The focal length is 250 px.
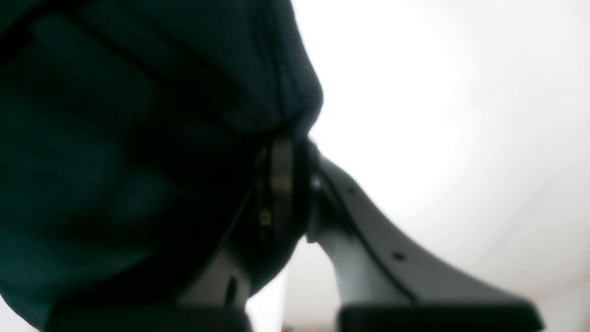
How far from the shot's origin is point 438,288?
4.9cm

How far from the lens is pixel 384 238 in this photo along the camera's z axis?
0.063 m
